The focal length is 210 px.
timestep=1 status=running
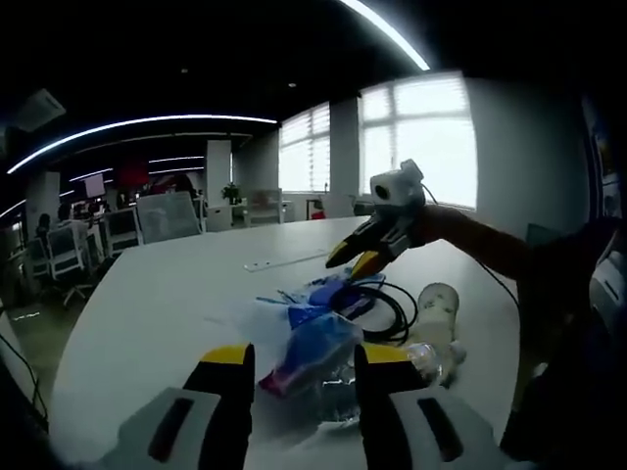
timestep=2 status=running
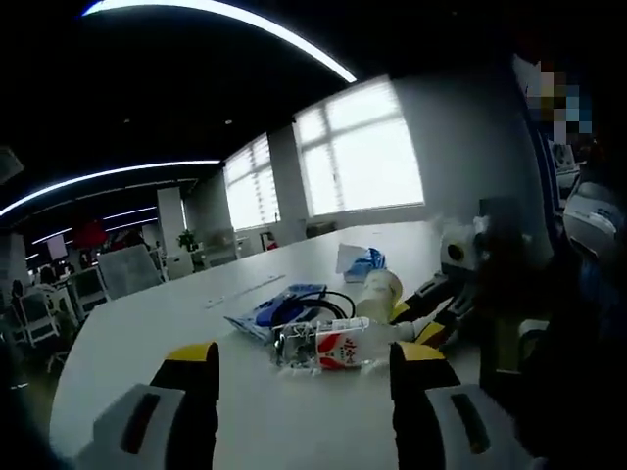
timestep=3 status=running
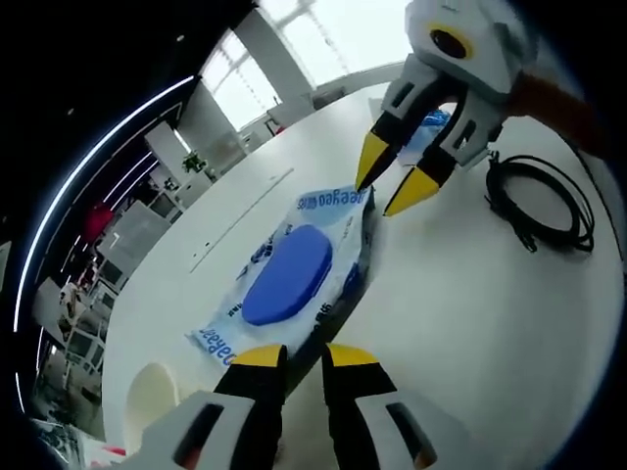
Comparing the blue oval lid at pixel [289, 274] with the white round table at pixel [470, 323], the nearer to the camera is the white round table.
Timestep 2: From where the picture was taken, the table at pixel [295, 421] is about 13 cm away.
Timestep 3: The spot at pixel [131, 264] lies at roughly 89 cm from the camera.
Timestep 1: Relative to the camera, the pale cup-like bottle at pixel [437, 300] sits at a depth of 24 cm.
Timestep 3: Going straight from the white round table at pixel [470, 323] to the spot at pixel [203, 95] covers 537 cm.
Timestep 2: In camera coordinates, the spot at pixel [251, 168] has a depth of 344 cm.
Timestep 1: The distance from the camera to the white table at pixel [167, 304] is 33 cm.
